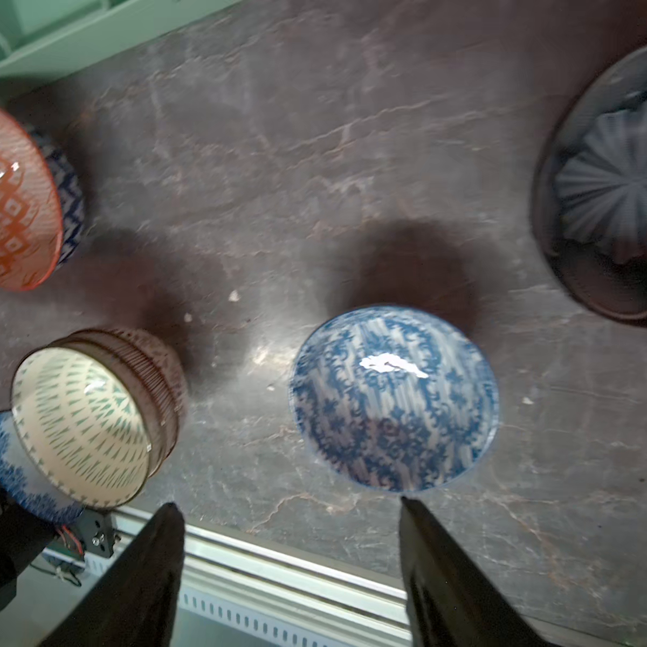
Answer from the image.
Q1. Along the approach axis only, how far from the fingertips to the striped bowl at (156, 363) in cm? Roughly is fine.
A1. 15

Q2. You're trying to reach the striped bowl at (156, 363). Move left or right?
A2. left

